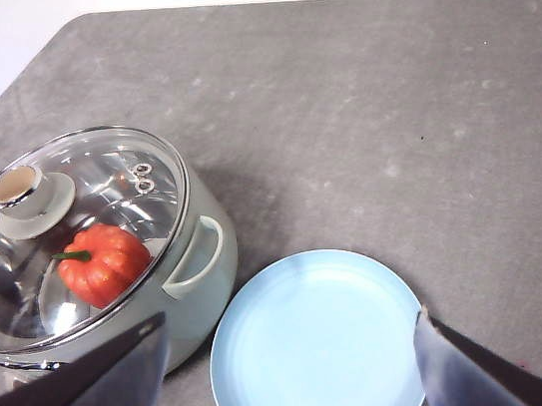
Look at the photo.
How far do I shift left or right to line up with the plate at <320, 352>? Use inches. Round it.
1 inch right, more or less.
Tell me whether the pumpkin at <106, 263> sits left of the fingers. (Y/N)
Y
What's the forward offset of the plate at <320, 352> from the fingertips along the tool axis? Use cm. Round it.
23 centimeters from the fingertips.
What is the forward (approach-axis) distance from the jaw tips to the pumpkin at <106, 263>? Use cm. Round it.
Approx. 26 centimeters.
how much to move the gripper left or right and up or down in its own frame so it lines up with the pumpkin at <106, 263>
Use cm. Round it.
Shift 17 centimeters left and 10 centimeters down.
